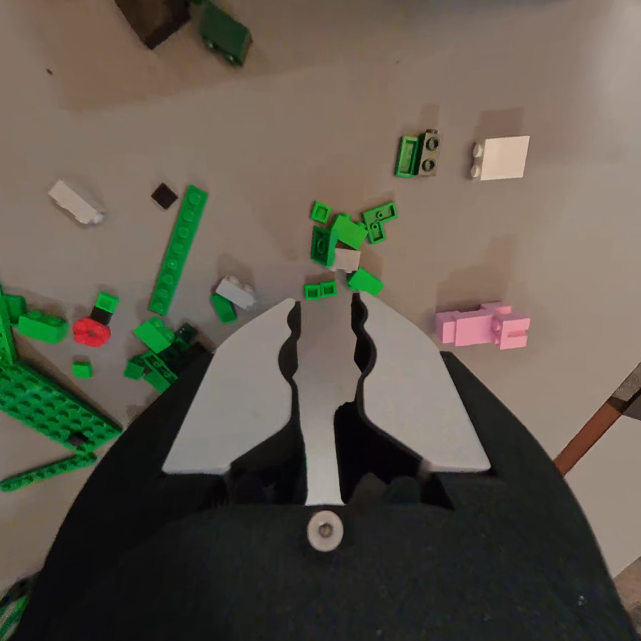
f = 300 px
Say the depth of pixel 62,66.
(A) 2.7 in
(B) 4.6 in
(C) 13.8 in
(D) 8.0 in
B
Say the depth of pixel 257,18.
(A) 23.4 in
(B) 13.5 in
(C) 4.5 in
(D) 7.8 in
C
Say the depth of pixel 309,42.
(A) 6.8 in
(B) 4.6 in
B
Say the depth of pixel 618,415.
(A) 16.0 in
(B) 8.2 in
B
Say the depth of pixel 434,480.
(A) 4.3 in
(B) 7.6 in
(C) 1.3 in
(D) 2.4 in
D
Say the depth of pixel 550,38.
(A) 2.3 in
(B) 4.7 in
B
